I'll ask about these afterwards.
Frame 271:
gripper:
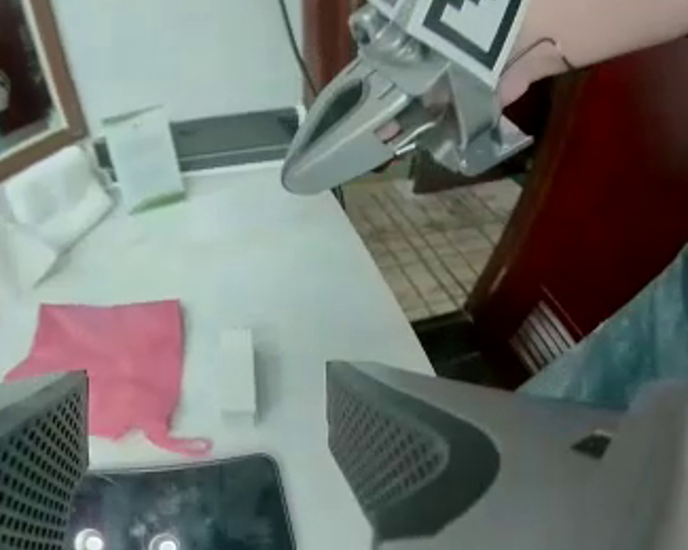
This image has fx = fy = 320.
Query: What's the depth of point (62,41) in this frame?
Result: 23.3 cm
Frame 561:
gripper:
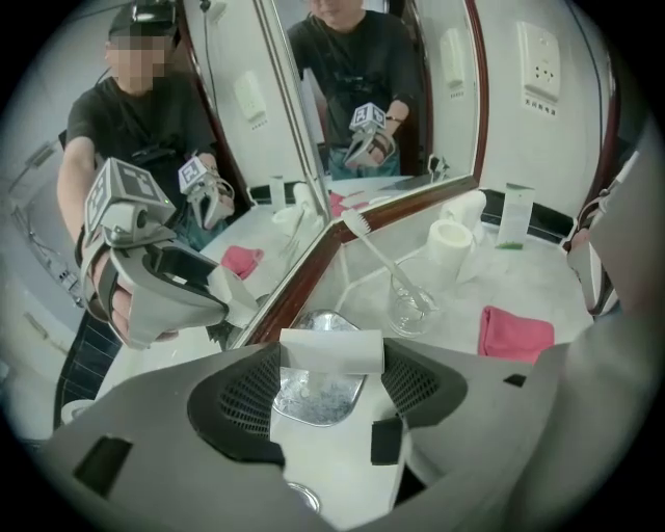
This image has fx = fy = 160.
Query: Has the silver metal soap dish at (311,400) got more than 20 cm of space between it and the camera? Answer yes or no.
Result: no
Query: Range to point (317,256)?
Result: 17.2 cm
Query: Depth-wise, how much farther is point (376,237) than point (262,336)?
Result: 10.7 cm
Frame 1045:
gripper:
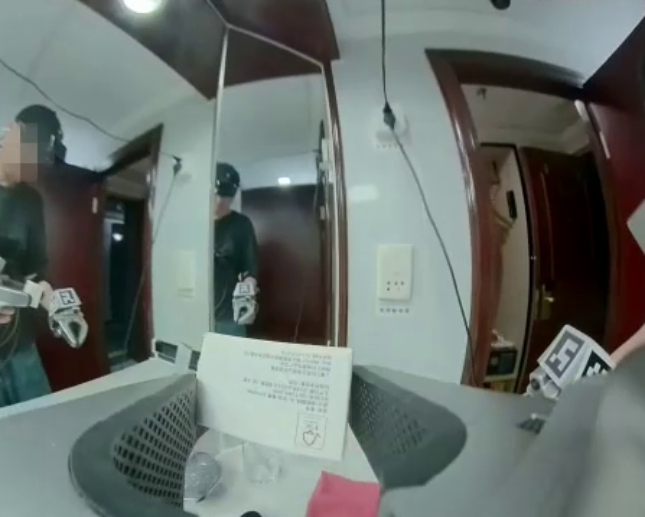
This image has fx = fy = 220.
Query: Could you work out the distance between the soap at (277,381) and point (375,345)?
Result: 59.4 cm
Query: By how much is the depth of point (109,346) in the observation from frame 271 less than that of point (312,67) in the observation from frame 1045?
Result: 42.7 cm
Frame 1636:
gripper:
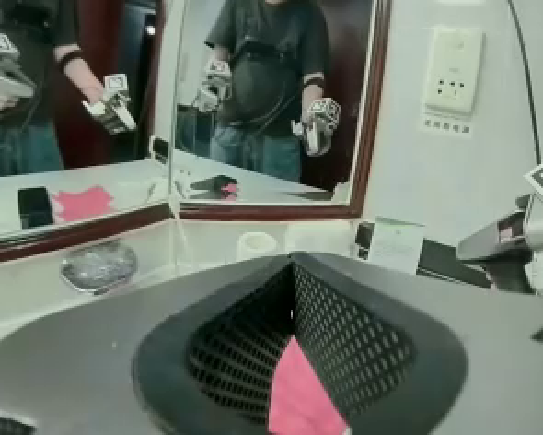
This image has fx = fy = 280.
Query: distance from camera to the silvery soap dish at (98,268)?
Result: 37.7 cm
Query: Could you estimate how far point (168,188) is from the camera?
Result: 47.5 cm
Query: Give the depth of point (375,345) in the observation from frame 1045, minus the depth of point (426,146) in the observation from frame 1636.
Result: 15.9 cm
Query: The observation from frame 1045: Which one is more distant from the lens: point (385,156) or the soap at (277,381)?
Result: point (385,156)
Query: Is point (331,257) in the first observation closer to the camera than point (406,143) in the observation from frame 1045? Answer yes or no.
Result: yes
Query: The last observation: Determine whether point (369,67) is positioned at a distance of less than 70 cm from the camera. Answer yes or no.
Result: yes
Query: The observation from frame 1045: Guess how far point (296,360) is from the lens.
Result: 9.4 cm
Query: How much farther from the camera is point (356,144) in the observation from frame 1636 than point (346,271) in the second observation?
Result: 27.3 cm
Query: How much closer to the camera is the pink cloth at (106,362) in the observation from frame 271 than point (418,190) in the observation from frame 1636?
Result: 27.8 cm
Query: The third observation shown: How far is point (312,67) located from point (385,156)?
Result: 45.4 cm
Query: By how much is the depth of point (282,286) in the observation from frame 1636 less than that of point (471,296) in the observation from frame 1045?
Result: 46.3 cm
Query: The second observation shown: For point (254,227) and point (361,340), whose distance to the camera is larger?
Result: point (254,227)
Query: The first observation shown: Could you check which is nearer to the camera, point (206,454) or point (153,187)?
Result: point (206,454)
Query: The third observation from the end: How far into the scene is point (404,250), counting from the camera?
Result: 27.9 cm
